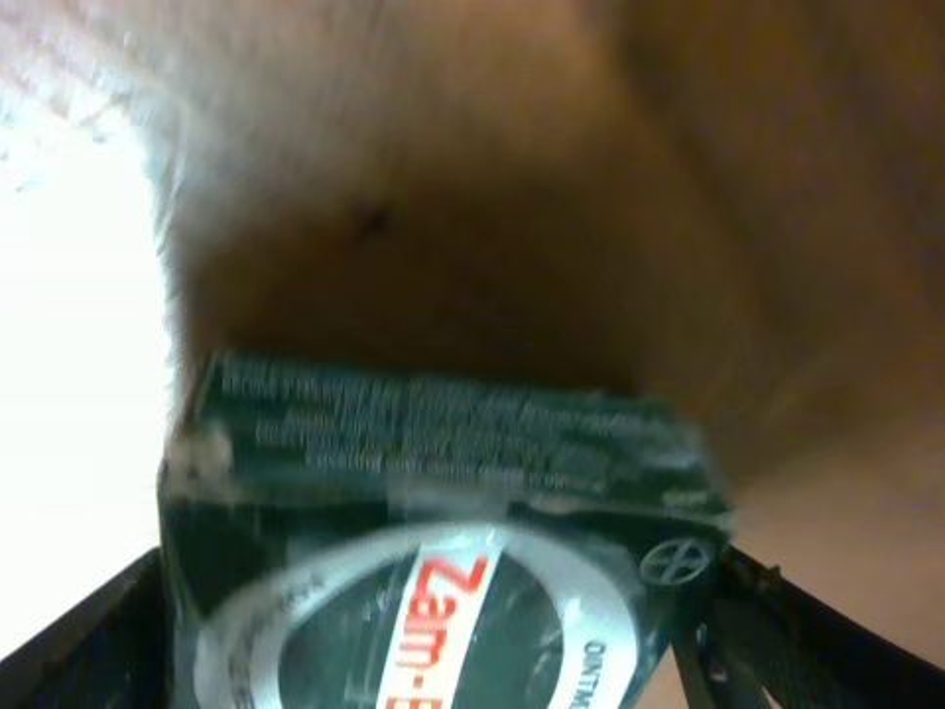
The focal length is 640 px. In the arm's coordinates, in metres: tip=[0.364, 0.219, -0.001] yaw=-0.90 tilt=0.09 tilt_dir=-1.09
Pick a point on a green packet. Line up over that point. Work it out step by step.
Green packet: at (443, 538)
Going straight down, the gripper lands at: (400, 586)
Gap right in the image ≈ 0.003 m
Gap up in the image ≈ 0.025 m
Image right, in the arm's axes = (cos(yaw), sin(yaw)) = (cos(-0.90), sin(-0.90)) = (0.622, -0.783)
Image up, in the arm's axes = (-sin(yaw), cos(yaw)) = (0.783, 0.622)
Move = gap right · image right + gap up · image up = 0.003 · (0.622, -0.783) + 0.025 · (0.783, 0.622) = (0.021, 0.013) m
New position = tip + move = (0.364, 0.219) + (0.021, 0.013) = (0.385, 0.232) m
Distance to move = √(0.021² + 0.013²) = 0.025 m
Lined up before the move (within 0.02 m)? 0.025 ≥ 0.02, so no
